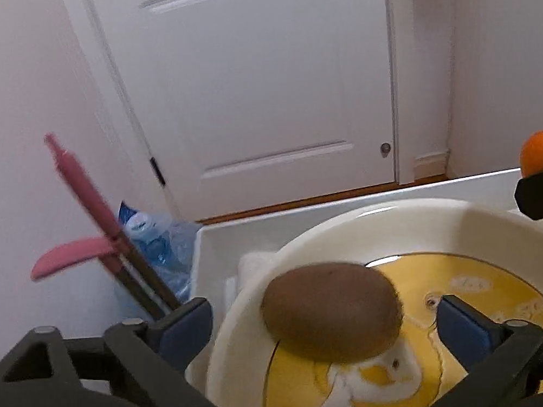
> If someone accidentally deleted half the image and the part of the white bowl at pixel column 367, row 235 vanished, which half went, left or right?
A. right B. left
A
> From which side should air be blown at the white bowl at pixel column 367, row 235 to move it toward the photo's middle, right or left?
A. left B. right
B
